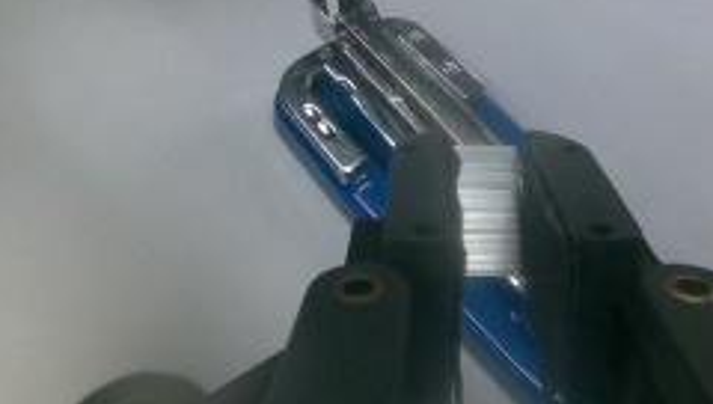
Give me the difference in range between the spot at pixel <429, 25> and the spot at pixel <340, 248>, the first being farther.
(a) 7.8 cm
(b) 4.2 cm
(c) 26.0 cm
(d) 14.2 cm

b

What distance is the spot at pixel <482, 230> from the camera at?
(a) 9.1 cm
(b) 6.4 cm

a

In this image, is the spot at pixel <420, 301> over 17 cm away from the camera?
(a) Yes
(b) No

b

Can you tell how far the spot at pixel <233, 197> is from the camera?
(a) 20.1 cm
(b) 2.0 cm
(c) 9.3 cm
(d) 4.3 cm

a

